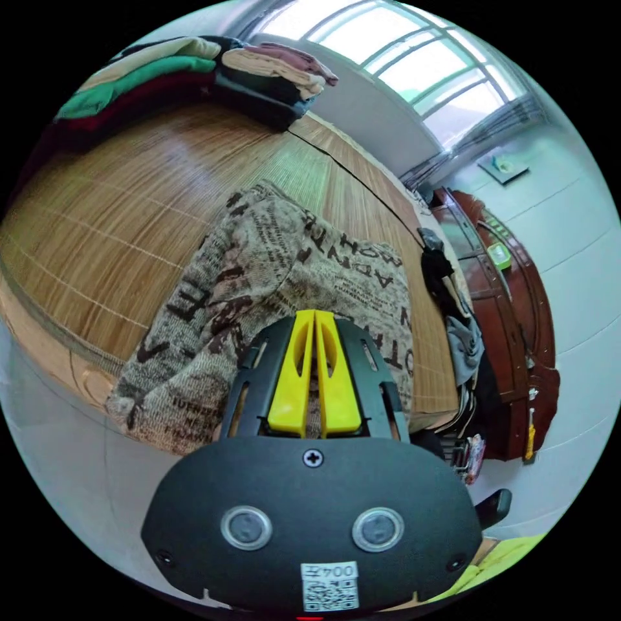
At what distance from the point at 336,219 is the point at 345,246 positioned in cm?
11.5

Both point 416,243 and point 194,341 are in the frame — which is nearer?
point 194,341

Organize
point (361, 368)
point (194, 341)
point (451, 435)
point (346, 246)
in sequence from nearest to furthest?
point (361, 368) → point (194, 341) → point (346, 246) → point (451, 435)

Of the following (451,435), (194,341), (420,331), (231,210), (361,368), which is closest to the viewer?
(361,368)

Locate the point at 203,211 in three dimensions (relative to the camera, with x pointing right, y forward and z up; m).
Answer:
(-0.145, 0.188, 0.137)

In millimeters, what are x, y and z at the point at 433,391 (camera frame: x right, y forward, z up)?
(307, 390, -193)

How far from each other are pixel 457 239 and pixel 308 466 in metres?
1.772

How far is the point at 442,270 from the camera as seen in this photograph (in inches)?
24.13

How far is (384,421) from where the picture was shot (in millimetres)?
61

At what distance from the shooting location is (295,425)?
60mm

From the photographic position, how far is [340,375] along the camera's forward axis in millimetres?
80

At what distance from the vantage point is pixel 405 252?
577 mm

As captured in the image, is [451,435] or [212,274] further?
[451,435]

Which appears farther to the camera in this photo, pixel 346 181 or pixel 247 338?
pixel 346 181

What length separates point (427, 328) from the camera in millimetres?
480

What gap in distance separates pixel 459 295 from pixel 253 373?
0.894 m

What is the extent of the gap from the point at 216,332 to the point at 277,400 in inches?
3.87

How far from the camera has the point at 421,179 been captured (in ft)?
5.380

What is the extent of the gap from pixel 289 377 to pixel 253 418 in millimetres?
24

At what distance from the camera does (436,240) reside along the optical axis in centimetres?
87.8

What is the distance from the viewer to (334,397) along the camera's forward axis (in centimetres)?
7.1

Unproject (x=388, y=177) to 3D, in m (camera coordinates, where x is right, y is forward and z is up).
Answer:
(0.541, 1.042, 1.017)
